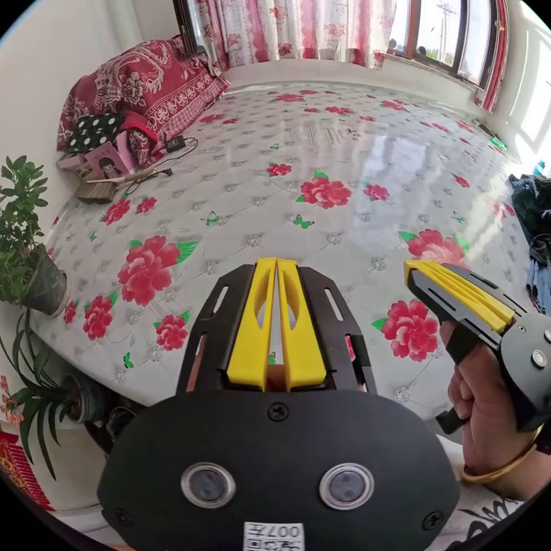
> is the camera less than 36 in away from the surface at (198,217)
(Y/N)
Y
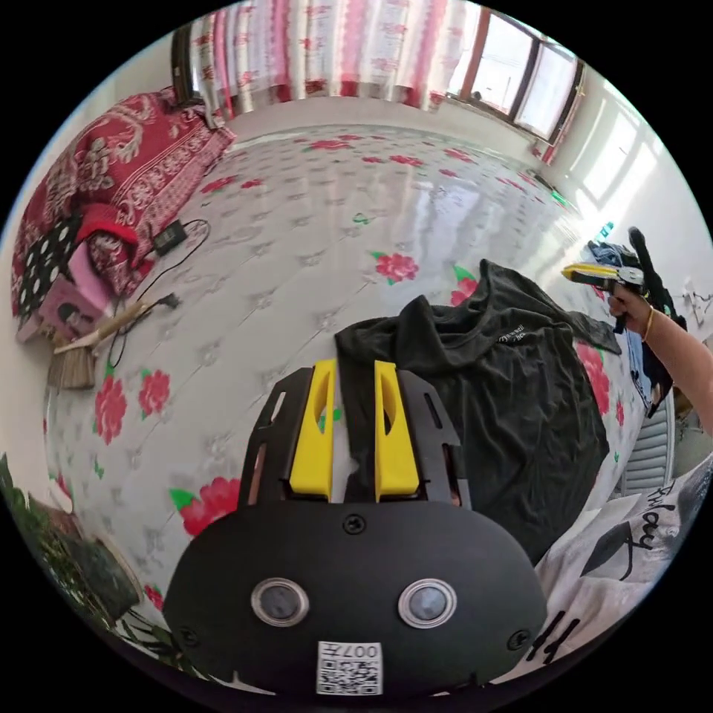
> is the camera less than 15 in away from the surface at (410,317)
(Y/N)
Y
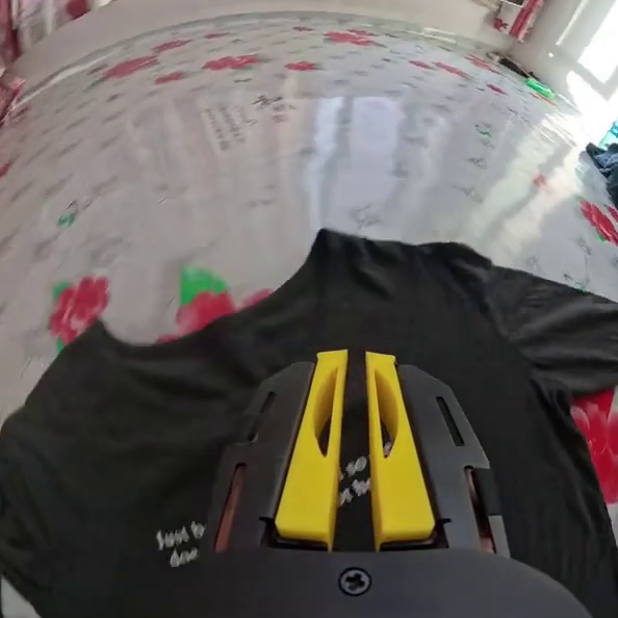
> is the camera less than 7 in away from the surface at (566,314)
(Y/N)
N
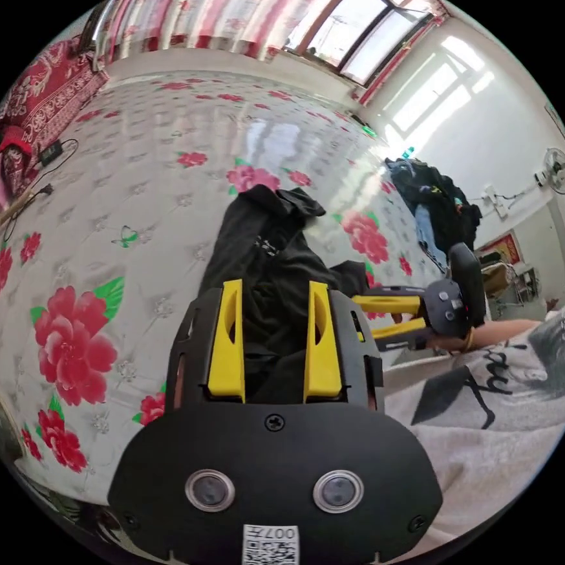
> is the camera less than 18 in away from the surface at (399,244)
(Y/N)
N
